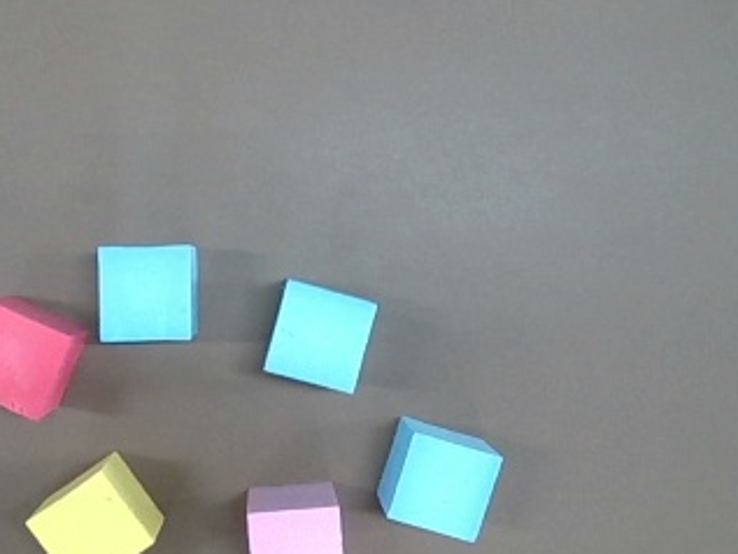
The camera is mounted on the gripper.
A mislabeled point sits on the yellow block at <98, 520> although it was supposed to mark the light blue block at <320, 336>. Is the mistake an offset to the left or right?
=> Left.
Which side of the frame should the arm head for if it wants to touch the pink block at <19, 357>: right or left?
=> Left.
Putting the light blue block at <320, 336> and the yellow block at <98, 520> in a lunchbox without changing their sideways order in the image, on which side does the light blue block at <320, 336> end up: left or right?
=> Right.
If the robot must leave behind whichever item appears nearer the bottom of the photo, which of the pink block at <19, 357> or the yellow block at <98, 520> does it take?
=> The pink block.
